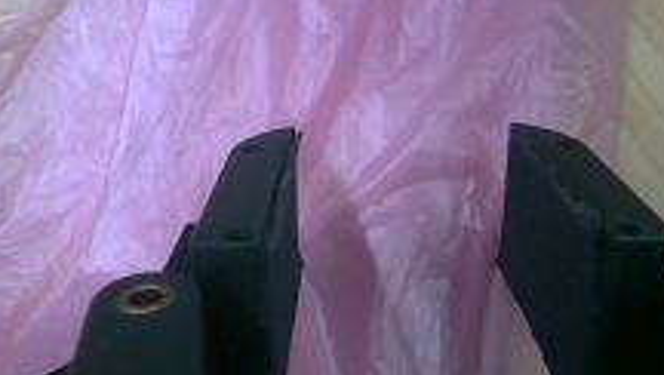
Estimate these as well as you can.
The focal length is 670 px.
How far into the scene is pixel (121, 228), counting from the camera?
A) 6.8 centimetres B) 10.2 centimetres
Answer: B
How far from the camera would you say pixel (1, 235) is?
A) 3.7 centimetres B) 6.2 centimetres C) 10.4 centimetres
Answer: C
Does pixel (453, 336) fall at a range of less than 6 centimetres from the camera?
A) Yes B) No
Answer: B
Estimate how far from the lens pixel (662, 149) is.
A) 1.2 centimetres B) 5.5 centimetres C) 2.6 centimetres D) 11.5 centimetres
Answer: D
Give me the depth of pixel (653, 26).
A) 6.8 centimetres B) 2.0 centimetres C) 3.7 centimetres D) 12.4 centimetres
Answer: D
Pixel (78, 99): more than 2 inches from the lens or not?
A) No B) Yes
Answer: B
